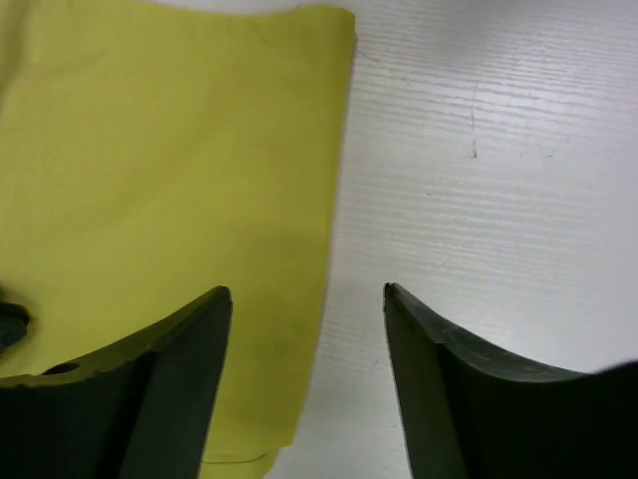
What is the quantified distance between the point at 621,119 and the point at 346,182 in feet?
0.460

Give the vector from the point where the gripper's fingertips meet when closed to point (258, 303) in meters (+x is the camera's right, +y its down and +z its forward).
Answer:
(-0.032, 0.017, 0.084)

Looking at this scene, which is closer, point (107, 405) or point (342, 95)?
point (107, 405)

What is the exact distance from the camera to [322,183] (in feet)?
0.726

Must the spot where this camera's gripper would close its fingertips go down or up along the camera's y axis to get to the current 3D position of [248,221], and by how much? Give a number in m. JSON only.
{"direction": "up", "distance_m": 0.032}

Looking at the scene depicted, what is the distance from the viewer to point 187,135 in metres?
0.232

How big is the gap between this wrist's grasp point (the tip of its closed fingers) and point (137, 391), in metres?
0.080

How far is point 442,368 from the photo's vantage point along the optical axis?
81mm

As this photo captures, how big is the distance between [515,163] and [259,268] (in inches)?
5.98

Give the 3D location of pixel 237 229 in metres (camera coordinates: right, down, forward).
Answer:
(-0.050, -0.008, 0.235)

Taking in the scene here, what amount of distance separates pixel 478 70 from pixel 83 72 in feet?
0.748

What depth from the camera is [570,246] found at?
205 millimetres

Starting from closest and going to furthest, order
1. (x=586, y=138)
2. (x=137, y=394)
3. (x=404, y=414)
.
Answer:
(x=137, y=394) < (x=404, y=414) < (x=586, y=138)

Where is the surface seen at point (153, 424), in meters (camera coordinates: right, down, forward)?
(-0.035, 0.038, 0.082)

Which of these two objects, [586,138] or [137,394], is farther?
[586,138]

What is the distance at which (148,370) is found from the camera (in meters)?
0.080

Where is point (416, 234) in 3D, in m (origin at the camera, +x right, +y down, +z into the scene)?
(0.053, -0.005, 0.219)

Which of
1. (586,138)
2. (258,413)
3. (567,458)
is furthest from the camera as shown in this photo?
(258,413)

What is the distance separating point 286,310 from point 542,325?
14.3cm

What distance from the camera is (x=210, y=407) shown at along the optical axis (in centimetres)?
12.3

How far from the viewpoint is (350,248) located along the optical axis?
0.226 meters

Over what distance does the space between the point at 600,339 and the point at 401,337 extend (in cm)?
15.6

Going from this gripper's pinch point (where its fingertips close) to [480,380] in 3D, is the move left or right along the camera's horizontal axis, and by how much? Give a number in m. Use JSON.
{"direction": "right", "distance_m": 0.030}

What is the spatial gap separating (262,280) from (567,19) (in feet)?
0.682

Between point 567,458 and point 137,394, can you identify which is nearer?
point 567,458

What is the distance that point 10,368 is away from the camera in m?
0.257

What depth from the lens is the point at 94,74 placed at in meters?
0.235
